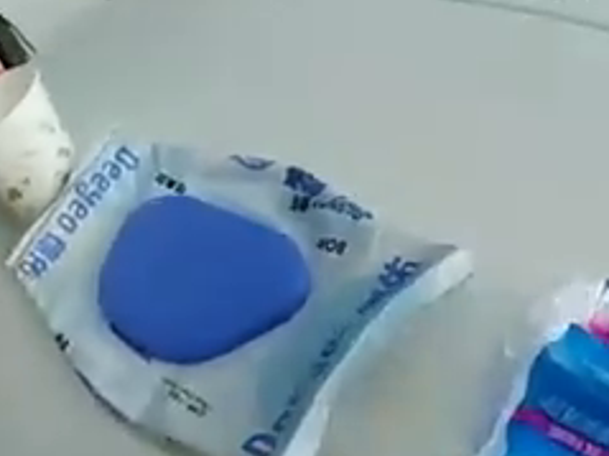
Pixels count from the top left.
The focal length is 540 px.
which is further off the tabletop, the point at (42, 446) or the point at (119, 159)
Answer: point at (119, 159)
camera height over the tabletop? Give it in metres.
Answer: 0.166
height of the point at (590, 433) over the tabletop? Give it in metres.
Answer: 0.019
